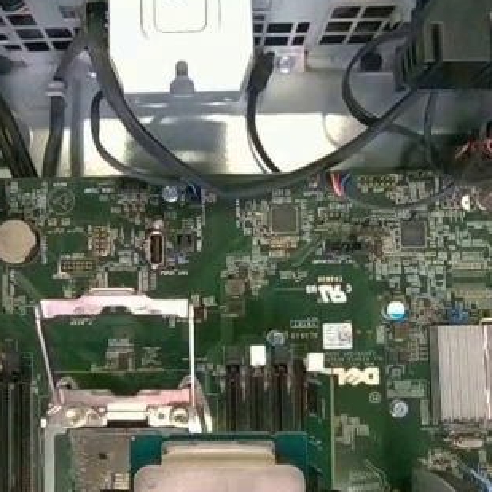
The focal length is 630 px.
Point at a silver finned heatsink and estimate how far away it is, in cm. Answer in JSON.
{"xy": [486, 365], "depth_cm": 27.2}
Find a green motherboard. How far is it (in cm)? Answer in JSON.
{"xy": [320, 293], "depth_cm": 28.6}
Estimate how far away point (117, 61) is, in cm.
21.1
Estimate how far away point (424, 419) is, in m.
0.280
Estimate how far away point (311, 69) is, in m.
0.310
